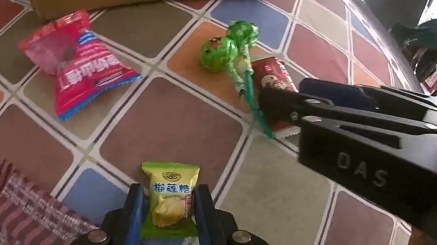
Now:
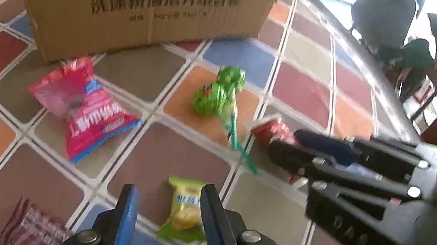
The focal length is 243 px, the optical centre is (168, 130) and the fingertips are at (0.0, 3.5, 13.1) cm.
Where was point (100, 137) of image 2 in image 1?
[93, 91]
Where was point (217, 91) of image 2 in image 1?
[227, 44]
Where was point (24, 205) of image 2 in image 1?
[7, 170]
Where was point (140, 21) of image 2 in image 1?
out of view
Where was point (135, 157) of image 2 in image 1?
[133, 115]
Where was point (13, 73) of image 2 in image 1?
[6, 34]
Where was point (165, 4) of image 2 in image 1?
out of view
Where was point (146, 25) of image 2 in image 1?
out of view
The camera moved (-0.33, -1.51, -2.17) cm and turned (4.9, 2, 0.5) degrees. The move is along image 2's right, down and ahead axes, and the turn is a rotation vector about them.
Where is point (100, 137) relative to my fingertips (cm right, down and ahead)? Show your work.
Match in image 1: (93, 91)
Lens distortion: small
Corrected for the turn = (93, 91) rotated by (-4.9, -2, -0.5) degrees = (84, 112)
Disparity in y = 112 − 137 = -25 px
Pixels from centre = 112 − 130 = -18 px
Depth = (focal length × move down − pixels from centre × move ahead) / disparity = (243 × (-1.51) − (-18) × (-2.17)) / (-25) = (-366.93 − 39.06) / (-25) = -405.99 / (-25) = 16.2 cm
Right of the camera ≈ -4.7 cm
Down from the camera ≈ 0.5 cm
From the fingertips = (right, down, depth) − fingertips = (-4.7, 0.5, 16.2) − (0.0, 3.5, 13.1) = (-4.7, -3.0, 3.1) cm
Between the fingers? no
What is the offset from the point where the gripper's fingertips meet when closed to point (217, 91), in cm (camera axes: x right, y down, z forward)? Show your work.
Match in image 1: (227, 44)
Lens distortion: too large to triangulate
Estimated depth ≈ 17.5 cm
Right of the camera = (x − centre x) × depth / focal length = (217 − 168) × 17.5 / 243 = 3.5 cm
Down from the camera = (y − centre y) × depth / focal length = (91 − 130) × 17.5 / 243 = -2.8 cm
From the fingertips = (right, down, depth) − fingertips = (3.5, -2.8, 17.5) − (0.0, 3.5, 13.1) = (3.5, -6.3, 4.4) cm
Between the fingers? no
